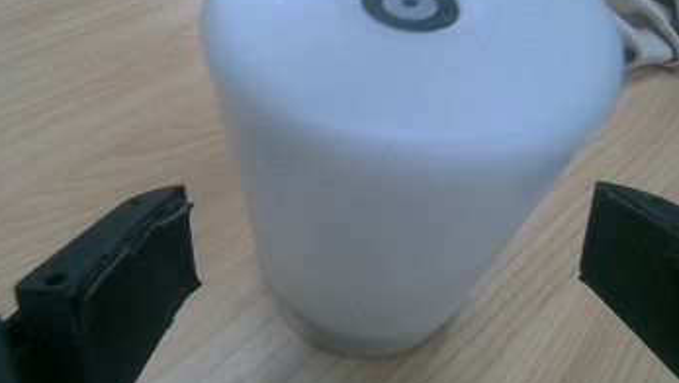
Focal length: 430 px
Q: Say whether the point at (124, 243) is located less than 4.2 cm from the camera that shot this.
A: No.
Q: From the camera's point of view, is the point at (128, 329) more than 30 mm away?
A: Yes.
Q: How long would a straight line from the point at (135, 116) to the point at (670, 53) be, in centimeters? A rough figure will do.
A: Approx. 31 cm.
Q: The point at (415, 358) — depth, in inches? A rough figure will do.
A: Approx. 6 in.
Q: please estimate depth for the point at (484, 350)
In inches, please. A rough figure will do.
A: Approx. 6 in.
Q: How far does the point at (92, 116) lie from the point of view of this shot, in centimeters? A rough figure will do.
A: Approx. 22 cm.
